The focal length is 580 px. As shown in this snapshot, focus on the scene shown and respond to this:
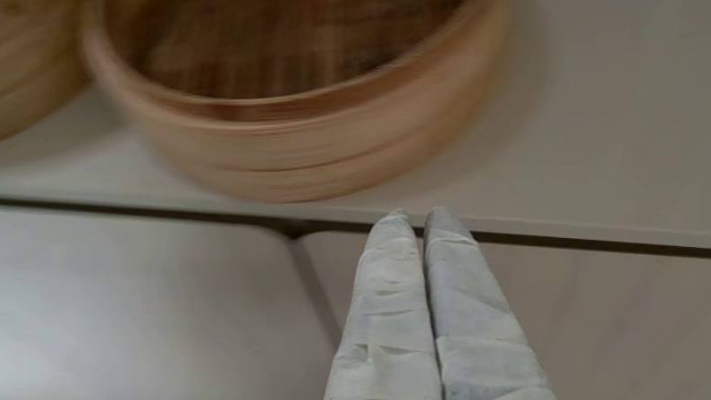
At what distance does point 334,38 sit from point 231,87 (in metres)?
0.078

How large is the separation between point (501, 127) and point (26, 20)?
32.0 centimetres

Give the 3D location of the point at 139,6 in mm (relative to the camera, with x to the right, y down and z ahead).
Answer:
(-157, -140, 431)

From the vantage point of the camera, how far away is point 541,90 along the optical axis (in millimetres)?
387

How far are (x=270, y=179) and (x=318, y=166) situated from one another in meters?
0.031

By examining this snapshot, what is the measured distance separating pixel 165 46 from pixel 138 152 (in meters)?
0.076

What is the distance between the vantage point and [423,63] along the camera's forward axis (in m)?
0.316

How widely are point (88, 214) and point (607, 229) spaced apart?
13.26 inches

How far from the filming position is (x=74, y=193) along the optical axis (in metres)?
0.392

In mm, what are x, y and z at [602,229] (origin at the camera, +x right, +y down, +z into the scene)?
(142, 17, 325)

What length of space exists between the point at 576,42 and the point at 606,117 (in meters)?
0.072

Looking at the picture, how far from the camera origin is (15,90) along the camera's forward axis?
40.9 cm

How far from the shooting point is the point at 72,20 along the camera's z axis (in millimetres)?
420

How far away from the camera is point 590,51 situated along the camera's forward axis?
1.316 ft

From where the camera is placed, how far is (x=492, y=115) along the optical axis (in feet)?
1.251

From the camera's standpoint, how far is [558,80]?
0.391 meters

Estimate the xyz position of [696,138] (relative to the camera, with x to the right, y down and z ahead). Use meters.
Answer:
(0.209, -0.038, 0.348)

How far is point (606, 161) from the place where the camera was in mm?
348
